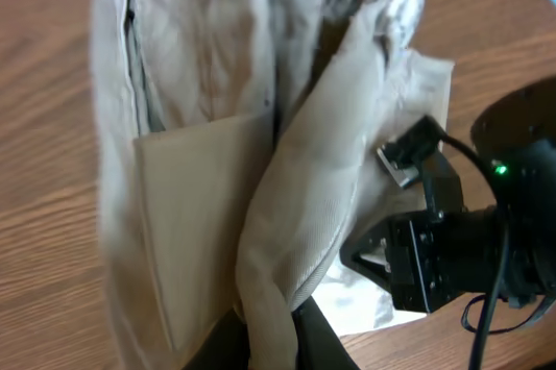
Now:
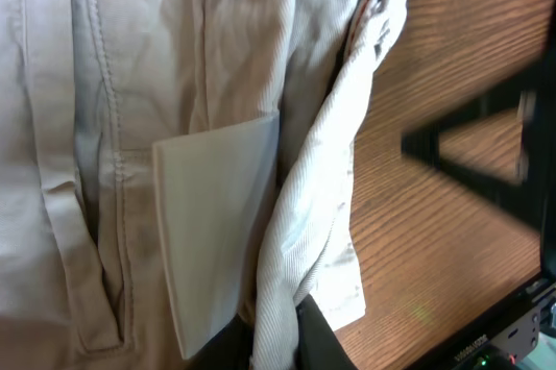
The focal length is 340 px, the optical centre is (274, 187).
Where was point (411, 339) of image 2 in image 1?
[513, 351]
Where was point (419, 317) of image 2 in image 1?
[521, 332]
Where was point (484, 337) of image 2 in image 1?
out of view
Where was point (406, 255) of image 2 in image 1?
hidden
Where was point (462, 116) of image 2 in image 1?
moved
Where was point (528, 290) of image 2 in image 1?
out of view
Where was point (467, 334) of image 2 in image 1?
out of view
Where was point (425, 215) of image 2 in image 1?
hidden
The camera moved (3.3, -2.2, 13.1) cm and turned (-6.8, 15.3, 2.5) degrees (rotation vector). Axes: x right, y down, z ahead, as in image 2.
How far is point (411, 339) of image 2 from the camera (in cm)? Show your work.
Same point in image 1: (513, 351)
Lens distortion: small
Without the rotation = (513, 351) rotated by (6.8, -15.3, -2.5) degrees = (394, 279)
Shift in y = 279 − 339 = -60 px
Pixels from centre = 279 − 187 = 92 px
Depth = (focal length × move down − pixels from centre × move ahead) / shift = (340 × (-2.2) − 92 × 13.1) / (-60) = (-748 − 1205.2) / (-60) = -1953.2 / (-60) = 32.6 cm
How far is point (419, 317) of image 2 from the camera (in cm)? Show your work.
Same point in image 1: (521, 332)
Lens distortion: small
Without the rotation = (521, 332) rotated by (6.8, -15.3, -2.5) degrees = (400, 263)
Shift in y = 263 − 317 = -54 px
Pixels from centre = 263 − 187 = 76 px
Depth = (focal length × move down − pixels from centre × move ahead) / shift = (340 × (-2.2) − 76 × 13.1) / (-54) = (-748 − 995.6) / (-54) = -1743.6 / (-54) = 32.3 cm
